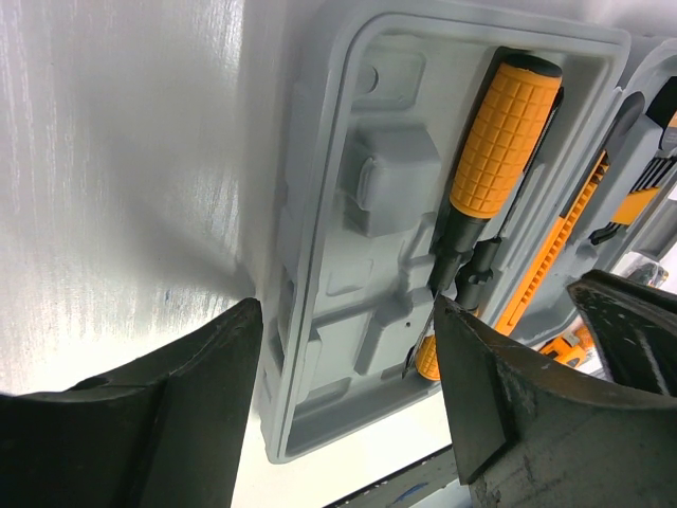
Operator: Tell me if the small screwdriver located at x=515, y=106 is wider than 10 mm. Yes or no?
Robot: Yes
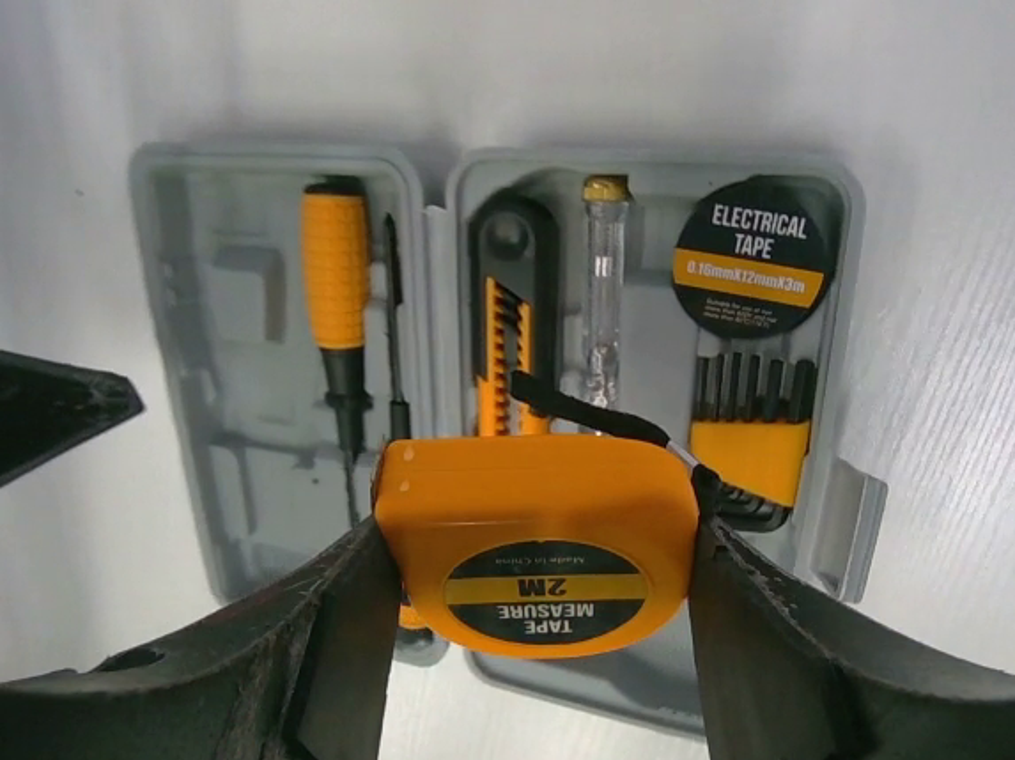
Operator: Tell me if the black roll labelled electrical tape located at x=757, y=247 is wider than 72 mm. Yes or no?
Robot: No
